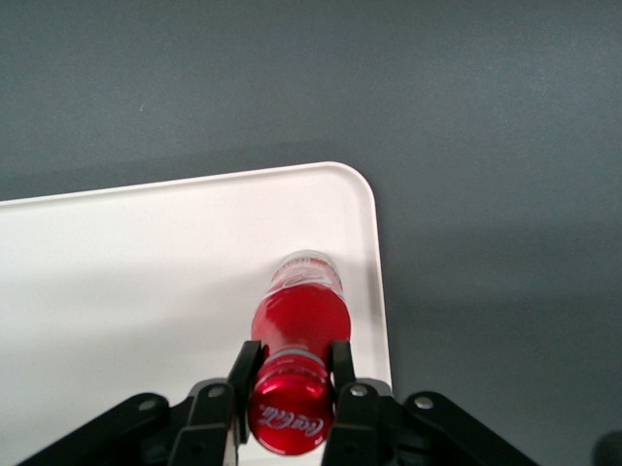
**Question:** Calculate the distance from pixel [10, 244] to the coke bottle at [299, 319]. Use mm. Roughly is fine. Answer in a sentence.
**Answer:** A string stretched from pixel [10, 244] to the coke bottle at [299, 319] would measure 262 millimetres.

**Question:** closer to camera: pixel [105, 425] or the coke bottle at [299, 319]? Answer in a sentence.
**Answer:** Between pixel [105, 425] and the coke bottle at [299, 319], the one more in the foreground is pixel [105, 425].

**Question:** Please tell me the depth of pixel [279, 24] as seen from the camera. Use mm. Roughly is fine. Answer in a sentence.
**Answer:** The distance between the camera and pixel [279, 24] comes out to 257 millimetres.

**Question:** Please tell me the depth of pixel [21, 285] as seen from the camera. Use mm. Roughly is fine. Answer in a sentence.
**Answer:** The distance between the camera and pixel [21, 285] comes out to 288 millimetres.

